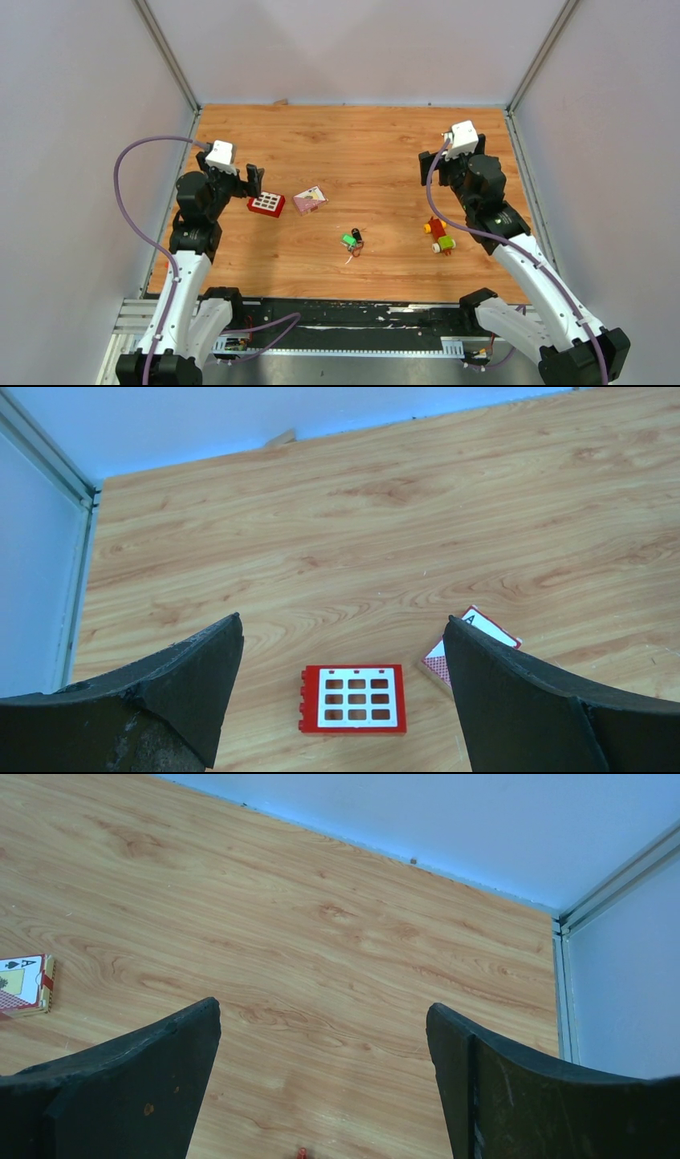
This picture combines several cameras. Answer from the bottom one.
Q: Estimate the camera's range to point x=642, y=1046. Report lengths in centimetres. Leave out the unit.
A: 42.7
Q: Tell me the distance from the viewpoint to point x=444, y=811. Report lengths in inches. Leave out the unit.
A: 20.7
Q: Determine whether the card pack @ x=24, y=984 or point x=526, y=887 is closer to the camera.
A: card pack @ x=24, y=984
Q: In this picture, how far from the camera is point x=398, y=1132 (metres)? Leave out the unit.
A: 0.385
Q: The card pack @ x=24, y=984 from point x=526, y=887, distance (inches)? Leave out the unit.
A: 28.6
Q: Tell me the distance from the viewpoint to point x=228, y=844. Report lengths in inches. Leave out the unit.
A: 21.4
